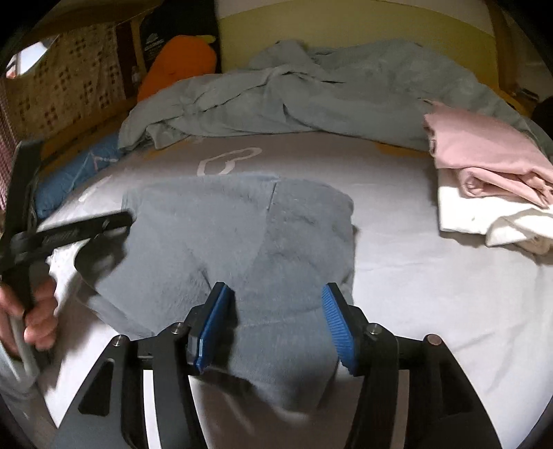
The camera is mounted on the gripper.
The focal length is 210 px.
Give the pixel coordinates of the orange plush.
(180, 66)
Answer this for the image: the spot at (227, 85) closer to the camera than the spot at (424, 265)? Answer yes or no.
No.
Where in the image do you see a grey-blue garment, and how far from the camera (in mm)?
(242, 225), 157 mm
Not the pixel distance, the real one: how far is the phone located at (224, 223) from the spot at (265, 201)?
No phone in this image.
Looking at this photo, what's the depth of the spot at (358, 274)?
147 mm.
